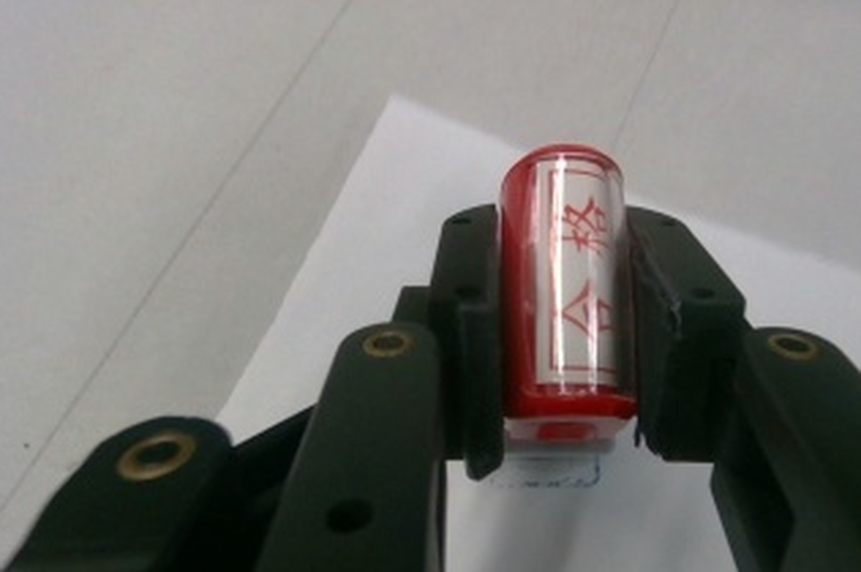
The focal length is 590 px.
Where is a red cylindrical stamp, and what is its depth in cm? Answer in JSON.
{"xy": [568, 325], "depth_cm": 9.6}
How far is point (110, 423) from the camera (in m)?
0.135
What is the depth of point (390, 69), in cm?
17.0
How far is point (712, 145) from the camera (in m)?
0.160
